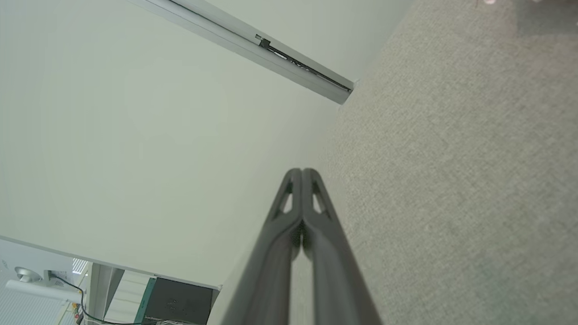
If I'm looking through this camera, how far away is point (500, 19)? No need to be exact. Looks like 18 cm.
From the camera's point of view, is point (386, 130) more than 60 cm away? no
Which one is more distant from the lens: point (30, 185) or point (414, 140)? Point (30, 185), it's more distant.
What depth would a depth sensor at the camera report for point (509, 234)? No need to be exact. Depth: 13 cm.
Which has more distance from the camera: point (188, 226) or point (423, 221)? The more distant is point (188, 226).
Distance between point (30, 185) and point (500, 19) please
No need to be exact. The distance is about 118 cm.
